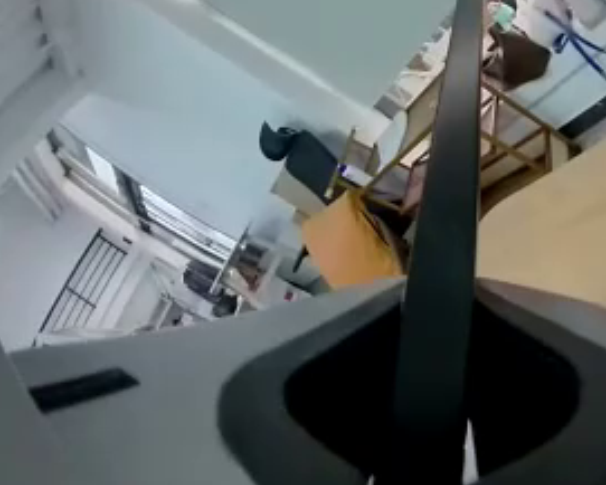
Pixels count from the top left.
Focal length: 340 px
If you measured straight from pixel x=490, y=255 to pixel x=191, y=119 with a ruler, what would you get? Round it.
1.9 metres

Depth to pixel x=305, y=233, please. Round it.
1.3 metres

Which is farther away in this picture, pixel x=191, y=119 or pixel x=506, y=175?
pixel x=191, y=119

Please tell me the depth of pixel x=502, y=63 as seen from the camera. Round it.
0.9 metres

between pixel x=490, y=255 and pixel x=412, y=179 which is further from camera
pixel x=412, y=179

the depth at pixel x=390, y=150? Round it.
1.2 metres

